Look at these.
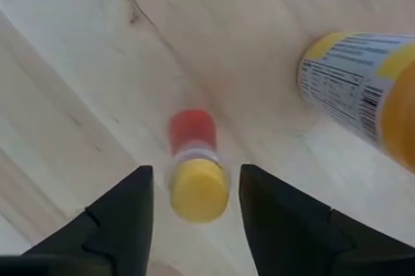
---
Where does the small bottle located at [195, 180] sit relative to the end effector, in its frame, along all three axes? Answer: left: 4 mm, up: 7 mm, back: 10 mm
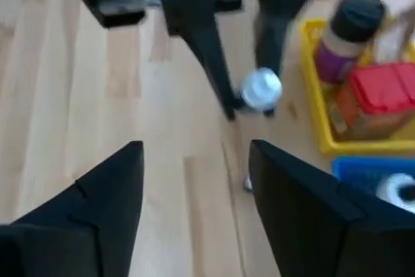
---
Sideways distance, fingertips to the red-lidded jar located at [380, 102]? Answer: right: 166 mm
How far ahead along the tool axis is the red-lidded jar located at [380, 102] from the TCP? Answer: about 169 mm
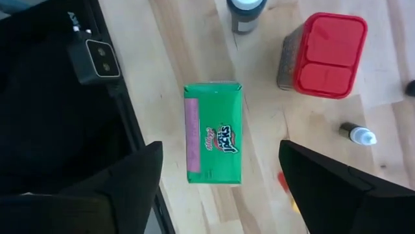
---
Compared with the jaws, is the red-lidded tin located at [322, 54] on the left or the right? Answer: right
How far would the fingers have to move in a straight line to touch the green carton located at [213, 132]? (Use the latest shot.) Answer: about 39 mm
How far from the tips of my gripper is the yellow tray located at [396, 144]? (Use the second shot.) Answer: about 260 mm
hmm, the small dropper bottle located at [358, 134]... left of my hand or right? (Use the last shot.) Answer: right
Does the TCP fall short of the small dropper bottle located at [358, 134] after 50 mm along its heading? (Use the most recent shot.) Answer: yep
